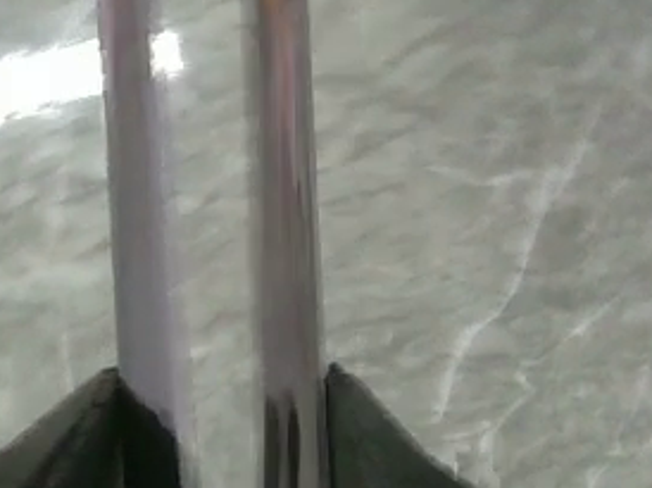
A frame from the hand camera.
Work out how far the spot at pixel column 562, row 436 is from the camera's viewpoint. 36.0 centimeters.
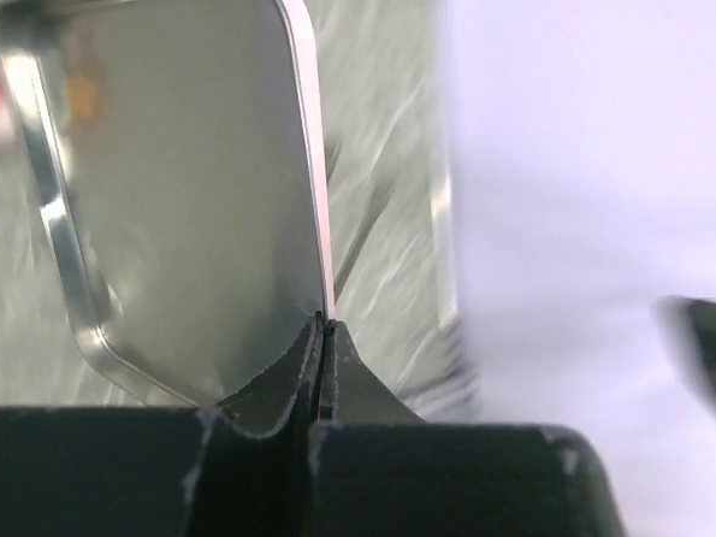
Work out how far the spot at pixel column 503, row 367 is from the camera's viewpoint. 82.4 centimeters.
